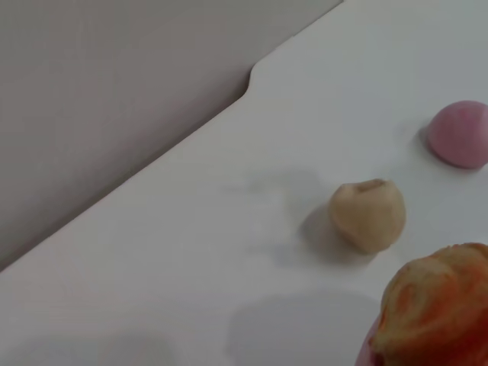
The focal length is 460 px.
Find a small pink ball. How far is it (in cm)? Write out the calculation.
Location: (458, 130)
Edges: (457, 102), (457, 165)
Size in pixels = 165 − 102 = 63 px
Actual size ≈ 5.8 cm
Depth = focal length × actual size ÷ size in pixels = 460 × 5.8 ÷ 63 = 42.3 cm
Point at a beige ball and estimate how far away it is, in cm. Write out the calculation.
Location: (367, 210)
Edges: (332, 222), (404, 211)
Size in pixels = √((404 − 332)² + (222 − 211)²) = 73 px
Actual size ≈ 5.3 cm
Depth = focal length × actual size ÷ size in pixels = 460 × 5.3 ÷ 73 = 33.4 cm
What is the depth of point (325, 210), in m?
0.39
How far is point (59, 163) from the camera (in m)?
0.35
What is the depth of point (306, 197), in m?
0.40
